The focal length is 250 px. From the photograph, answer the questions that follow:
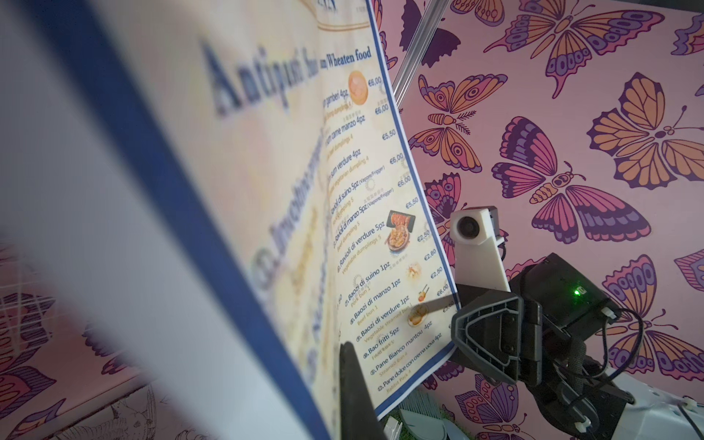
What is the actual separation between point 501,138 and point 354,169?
0.59 meters

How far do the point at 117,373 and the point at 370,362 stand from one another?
483mm

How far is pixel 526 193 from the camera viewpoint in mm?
559

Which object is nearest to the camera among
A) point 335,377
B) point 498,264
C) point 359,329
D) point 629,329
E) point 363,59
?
point 335,377

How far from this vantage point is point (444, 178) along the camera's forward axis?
64.3cm

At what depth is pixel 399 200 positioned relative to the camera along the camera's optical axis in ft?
0.57

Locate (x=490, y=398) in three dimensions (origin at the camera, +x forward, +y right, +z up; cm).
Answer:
(59.8, 36.5, -41.5)

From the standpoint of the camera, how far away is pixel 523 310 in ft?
0.70

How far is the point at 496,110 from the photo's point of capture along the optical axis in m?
0.58

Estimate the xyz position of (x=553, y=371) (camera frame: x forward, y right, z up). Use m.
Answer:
(0.252, 0.218, -0.149)

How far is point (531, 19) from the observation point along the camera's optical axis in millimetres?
548

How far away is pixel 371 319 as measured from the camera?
0.610ft

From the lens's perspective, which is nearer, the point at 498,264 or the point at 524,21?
the point at 498,264

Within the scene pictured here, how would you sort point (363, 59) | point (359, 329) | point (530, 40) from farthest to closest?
point (530, 40) → point (359, 329) → point (363, 59)

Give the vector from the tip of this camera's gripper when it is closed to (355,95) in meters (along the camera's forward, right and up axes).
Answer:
(0.044, 0.009, 0.114)

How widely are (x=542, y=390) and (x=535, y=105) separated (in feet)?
1.78

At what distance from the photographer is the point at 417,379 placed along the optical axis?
0.20 m

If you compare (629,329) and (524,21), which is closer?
(629,329)

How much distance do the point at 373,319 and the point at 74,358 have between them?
44.9cm

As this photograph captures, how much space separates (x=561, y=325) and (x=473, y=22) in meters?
0.66

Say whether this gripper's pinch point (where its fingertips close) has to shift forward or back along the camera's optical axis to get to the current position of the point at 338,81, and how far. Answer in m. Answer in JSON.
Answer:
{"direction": "forward", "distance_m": 0.034}

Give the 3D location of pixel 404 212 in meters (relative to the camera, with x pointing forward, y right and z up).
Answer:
(0.176, 0.046, 0.002)

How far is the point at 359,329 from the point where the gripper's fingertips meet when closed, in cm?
8.9

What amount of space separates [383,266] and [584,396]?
0.26 metres

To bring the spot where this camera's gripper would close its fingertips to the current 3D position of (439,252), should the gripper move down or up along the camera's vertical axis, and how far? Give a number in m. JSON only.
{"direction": "up", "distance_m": 0.020}

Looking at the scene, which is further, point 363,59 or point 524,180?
point 524,180

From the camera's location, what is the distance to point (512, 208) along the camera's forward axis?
57.3 cm
